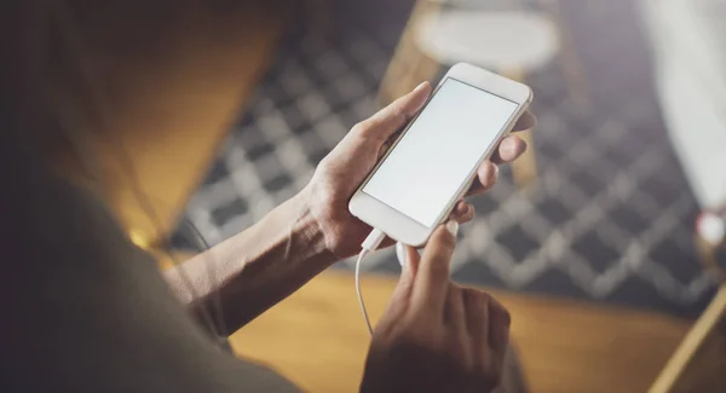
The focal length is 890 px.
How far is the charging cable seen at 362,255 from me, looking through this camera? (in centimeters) Roughly 63 cm.
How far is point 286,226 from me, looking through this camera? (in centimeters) Roughly 61 cm.
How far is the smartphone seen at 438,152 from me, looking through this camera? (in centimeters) Roughly 62 cm.
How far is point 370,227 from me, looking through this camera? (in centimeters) Roughly 61 cm.
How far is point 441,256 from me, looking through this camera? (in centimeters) Roughly 58 cm.
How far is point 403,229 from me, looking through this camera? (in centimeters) Roughly 60 cm.
